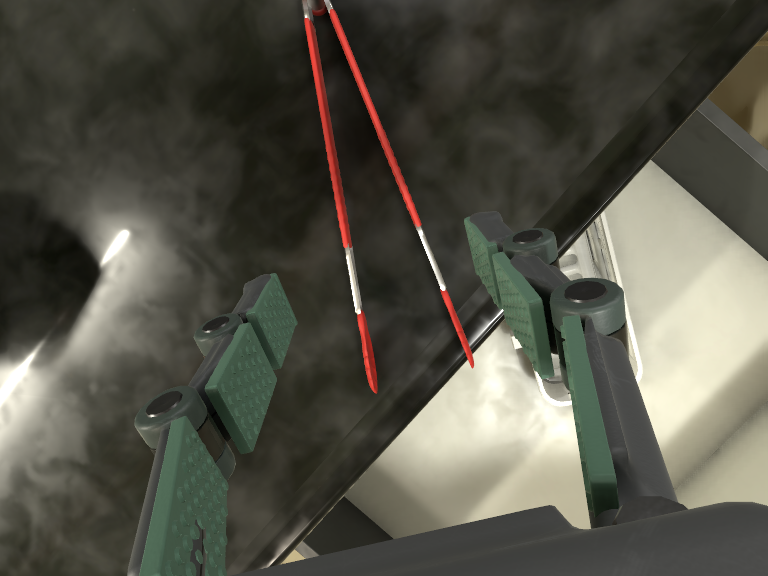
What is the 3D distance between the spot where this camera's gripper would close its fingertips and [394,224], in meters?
0.16

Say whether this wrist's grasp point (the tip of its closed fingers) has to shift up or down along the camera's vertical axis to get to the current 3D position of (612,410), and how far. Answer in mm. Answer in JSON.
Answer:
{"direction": "down", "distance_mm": 18}

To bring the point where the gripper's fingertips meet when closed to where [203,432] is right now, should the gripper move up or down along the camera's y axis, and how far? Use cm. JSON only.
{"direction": "down", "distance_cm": 3.5}

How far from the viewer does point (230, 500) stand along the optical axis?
13.68 inches

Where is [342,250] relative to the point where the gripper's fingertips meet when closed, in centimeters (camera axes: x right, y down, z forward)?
(-2.7, -2.8, 15.4)

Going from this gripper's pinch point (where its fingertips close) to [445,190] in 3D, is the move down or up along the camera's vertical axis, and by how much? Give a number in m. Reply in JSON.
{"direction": "up", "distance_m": 0.068}

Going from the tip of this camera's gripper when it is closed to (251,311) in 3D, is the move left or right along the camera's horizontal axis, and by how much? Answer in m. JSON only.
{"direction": "left", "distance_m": 0.042}

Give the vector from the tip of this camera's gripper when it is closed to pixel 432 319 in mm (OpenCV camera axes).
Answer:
(36, 20, 154)

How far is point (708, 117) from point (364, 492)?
1.655ft

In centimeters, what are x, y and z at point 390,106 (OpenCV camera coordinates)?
(0.4, -12.2, 31.3)

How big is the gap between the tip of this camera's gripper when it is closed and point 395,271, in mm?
154

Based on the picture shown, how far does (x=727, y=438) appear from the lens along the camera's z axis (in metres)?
0.50

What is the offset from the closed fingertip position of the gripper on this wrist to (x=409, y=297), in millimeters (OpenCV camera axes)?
(20, 5, 154)

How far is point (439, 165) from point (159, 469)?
0.26 metres

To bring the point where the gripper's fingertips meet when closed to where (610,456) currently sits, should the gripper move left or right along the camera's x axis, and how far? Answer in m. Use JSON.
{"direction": "right", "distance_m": 0.036}

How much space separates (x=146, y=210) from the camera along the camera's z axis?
33.2 centimetres

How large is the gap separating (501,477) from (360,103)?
0.42 metres

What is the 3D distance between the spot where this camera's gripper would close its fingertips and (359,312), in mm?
138

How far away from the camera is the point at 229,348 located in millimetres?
137

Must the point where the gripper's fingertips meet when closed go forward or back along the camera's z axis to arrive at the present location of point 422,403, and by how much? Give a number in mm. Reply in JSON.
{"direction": "forward", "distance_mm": 161}
